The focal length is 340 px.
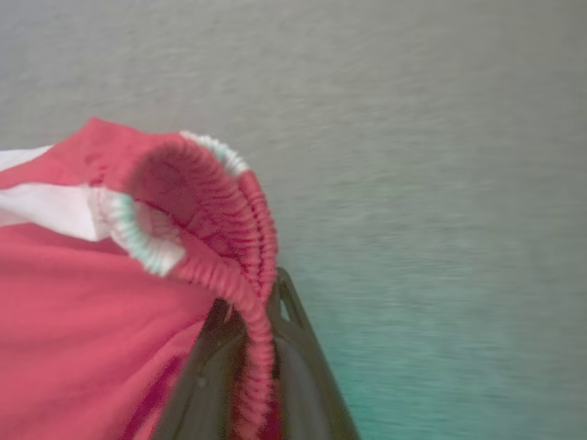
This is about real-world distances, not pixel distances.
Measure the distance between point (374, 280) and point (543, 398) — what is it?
0.064 m

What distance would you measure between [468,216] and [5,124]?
22.2cm

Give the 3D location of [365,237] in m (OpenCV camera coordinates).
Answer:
(0.027, 0.007, 0.132)

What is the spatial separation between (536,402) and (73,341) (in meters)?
0.160

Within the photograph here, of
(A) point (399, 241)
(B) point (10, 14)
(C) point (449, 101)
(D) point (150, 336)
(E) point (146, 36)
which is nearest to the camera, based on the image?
(D) point (150, 336)

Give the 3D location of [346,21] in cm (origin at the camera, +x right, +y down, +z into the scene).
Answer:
(2.4, -9.5, 17.4)

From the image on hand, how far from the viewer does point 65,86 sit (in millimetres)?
169

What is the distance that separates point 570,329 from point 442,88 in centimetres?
10.4

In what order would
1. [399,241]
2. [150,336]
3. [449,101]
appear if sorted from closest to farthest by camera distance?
[150,336], [399,241], [449,101]

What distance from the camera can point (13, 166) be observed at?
140 millimetres

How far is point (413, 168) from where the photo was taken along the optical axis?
0.465 feet

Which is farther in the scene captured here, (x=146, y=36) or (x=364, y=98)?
(x=146, y=36)

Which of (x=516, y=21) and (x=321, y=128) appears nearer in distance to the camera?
(x=321, y=128)

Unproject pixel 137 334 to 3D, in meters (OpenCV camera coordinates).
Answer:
(-0.055, 0.041, 0.112)

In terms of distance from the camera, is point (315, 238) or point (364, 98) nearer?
point (315, 238)

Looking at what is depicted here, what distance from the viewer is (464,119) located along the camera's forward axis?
0.150 metres

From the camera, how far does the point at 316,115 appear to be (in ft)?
0.501

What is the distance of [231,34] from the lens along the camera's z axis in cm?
17.5

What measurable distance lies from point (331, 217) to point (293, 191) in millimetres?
19

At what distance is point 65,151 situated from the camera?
13.6 centimetres

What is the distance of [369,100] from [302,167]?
0.042 meters

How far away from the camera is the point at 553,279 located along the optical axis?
4.93 inches

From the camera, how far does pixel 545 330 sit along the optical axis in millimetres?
119
